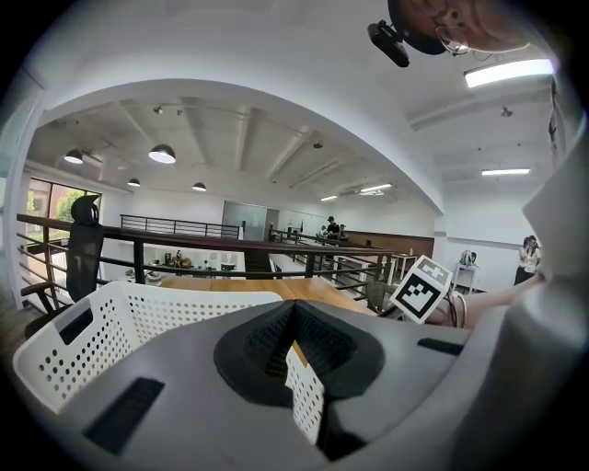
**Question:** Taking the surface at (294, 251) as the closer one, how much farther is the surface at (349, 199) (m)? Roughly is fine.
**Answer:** 4.9 m.

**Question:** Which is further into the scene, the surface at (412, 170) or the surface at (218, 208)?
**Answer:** The surface at (218, 208).

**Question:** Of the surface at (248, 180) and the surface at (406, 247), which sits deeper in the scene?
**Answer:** The surface at (248, 180).

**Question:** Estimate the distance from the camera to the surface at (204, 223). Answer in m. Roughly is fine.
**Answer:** 5.6 m.

